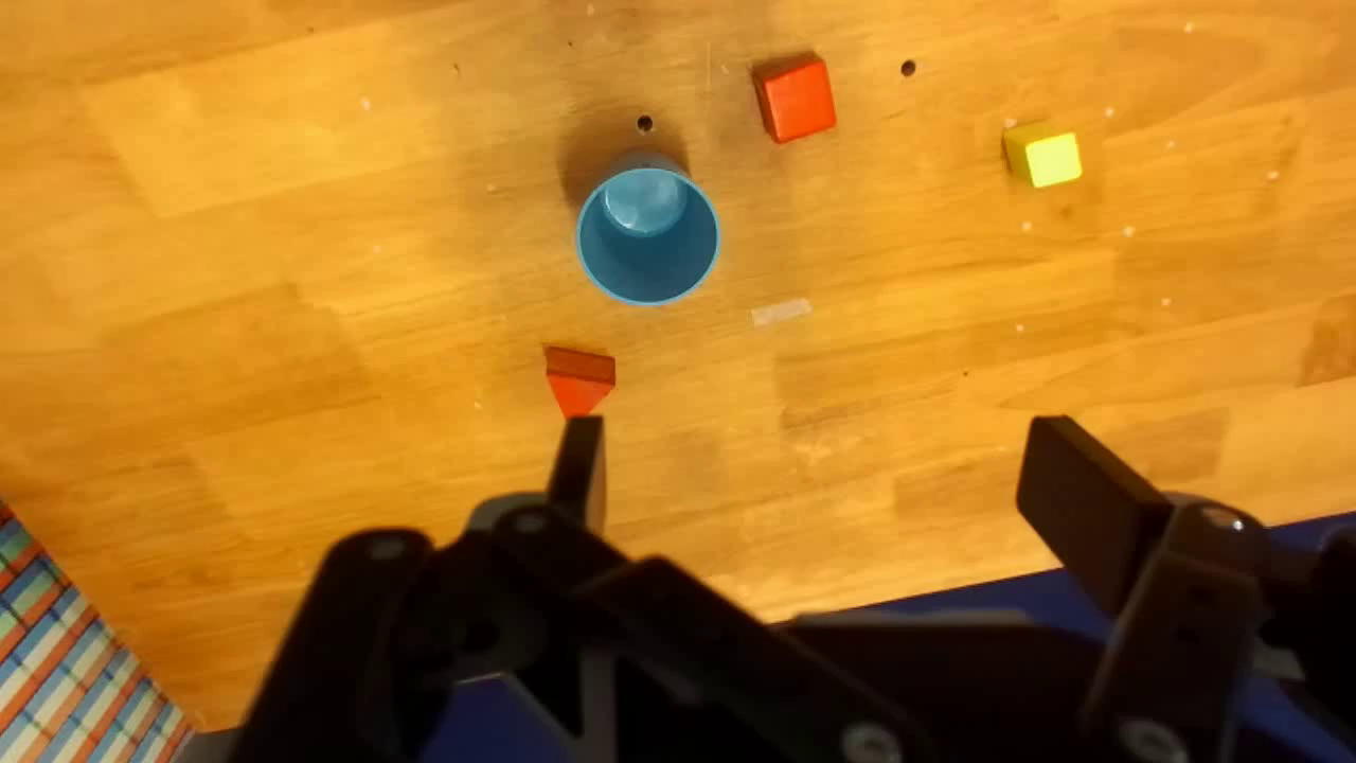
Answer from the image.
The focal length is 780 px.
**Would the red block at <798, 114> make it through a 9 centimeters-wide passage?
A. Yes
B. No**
A

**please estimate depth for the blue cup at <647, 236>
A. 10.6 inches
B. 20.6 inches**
B

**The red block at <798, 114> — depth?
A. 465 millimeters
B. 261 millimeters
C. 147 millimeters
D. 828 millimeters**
A

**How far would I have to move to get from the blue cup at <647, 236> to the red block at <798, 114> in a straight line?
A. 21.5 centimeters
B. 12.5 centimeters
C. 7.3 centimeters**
B

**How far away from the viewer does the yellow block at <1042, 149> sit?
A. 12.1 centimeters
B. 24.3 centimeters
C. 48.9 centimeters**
C

